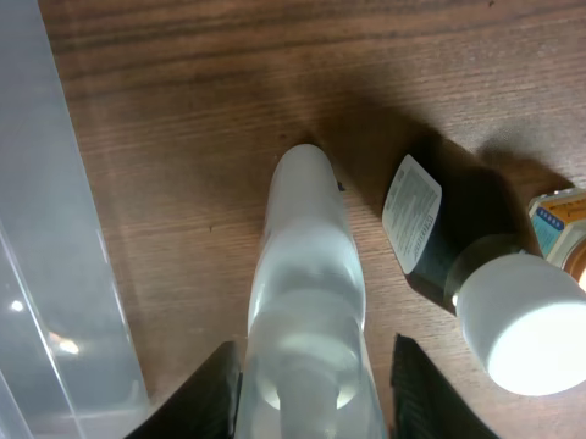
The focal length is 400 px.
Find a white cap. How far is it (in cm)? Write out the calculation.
Location: (536, 324)
Edges: (484, 368), (575, 283)
Apparent size = sqrt((575 - 484)^2 + (368 - 283)^2) = 125 px
True size: about 2.9 cm
Distance from the camera = focal length * true size / apparent size = 400 * 2.9 / 125 = 9.3 cm
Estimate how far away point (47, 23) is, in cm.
16.2
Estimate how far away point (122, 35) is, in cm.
16.4
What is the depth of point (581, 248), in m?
0.157
